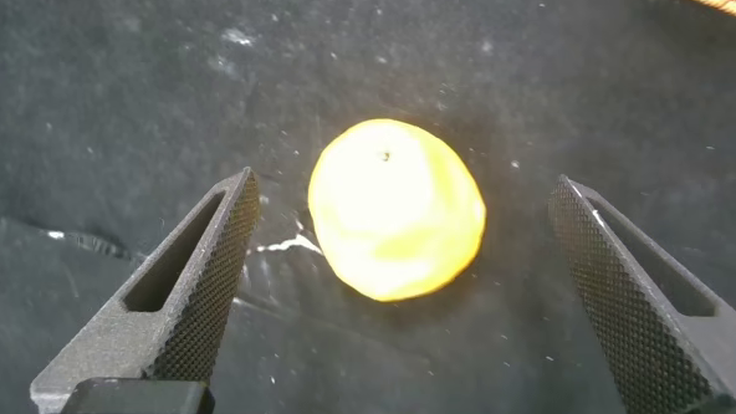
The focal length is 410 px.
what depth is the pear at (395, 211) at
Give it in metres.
The depth is 0.120 m.
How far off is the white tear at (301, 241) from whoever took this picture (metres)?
Looks like 0.191 m.
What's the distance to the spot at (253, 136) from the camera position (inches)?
7.6 in, roughly.
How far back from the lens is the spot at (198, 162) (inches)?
Depth: 7.6 in.
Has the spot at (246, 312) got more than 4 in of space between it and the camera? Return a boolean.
true
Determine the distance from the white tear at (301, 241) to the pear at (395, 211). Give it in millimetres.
I'd say 82 mm.
